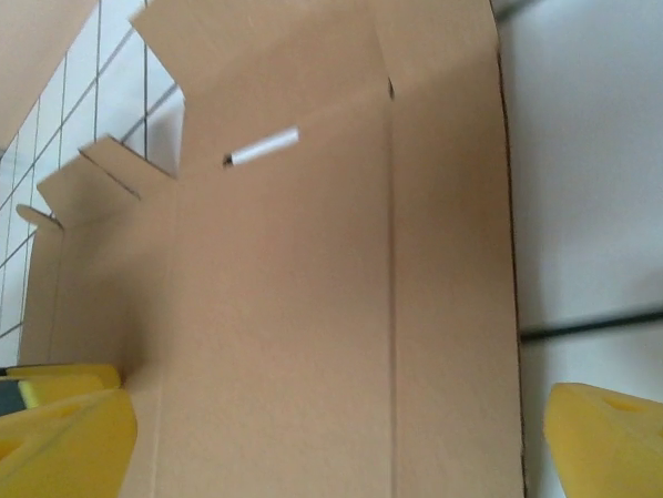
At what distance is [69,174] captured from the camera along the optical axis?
0.328 metres

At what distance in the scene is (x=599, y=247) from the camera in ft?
0.374

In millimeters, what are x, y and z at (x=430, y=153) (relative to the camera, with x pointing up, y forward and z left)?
(33, 153, -35)

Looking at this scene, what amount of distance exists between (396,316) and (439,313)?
0.66 inches

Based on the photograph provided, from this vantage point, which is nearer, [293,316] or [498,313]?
[498,313]

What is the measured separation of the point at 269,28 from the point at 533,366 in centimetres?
20.5

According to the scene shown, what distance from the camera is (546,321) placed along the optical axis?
4.74 inches

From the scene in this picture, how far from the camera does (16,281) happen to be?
51.8 cm

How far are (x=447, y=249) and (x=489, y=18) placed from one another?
78mm

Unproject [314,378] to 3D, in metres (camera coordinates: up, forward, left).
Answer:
(-0.052, 0.175, 0.007)

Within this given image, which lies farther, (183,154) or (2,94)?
(2,94)

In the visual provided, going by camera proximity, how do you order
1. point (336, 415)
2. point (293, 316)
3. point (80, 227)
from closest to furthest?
1. point (336, 415)
2. point (293, 316)
3. point (80, 227)

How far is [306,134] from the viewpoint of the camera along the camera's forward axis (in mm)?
198

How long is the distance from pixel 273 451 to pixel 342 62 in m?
0.169

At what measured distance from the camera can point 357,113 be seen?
7.04 inches

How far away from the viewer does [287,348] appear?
18.8cm

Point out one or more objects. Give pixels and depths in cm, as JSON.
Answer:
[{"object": "white tiled worktop", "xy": [595, 200], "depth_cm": 11.6}, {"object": "cardboard", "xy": [285, 310], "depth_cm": 19.2}]

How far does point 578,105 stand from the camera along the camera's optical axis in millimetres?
122
